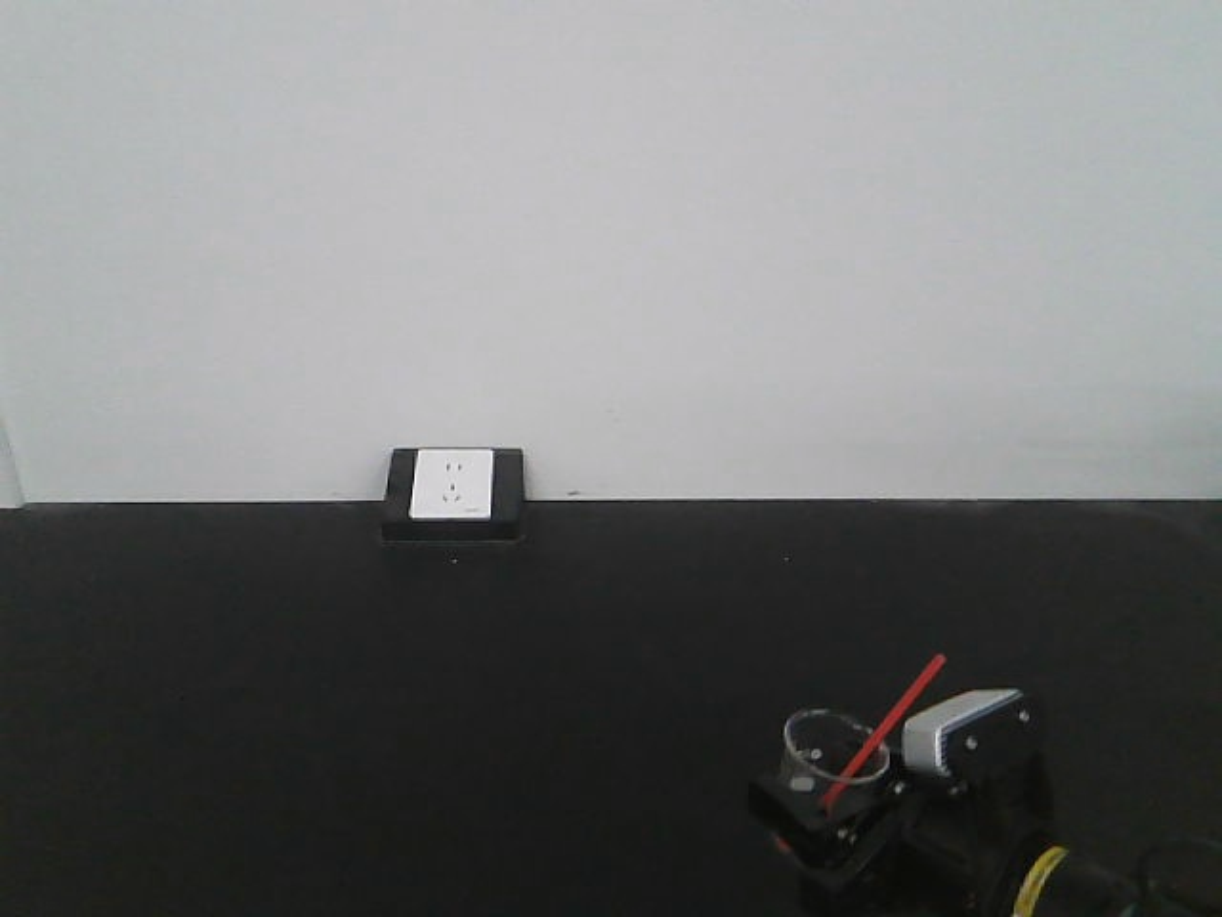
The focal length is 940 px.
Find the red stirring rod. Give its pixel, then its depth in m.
(892, 719), 0.556 m
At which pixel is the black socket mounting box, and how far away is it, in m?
(508, 522), 1.017 m
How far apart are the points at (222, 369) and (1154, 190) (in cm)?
99.8
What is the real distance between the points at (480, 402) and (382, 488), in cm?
15.6
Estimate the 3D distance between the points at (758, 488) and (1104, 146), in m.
0.498
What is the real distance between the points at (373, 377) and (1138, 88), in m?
0.829
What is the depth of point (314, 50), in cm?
90.0
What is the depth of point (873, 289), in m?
0.999
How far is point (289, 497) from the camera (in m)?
1.092
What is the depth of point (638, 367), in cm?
103.3
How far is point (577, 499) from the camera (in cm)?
109.8
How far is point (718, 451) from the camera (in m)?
1.078
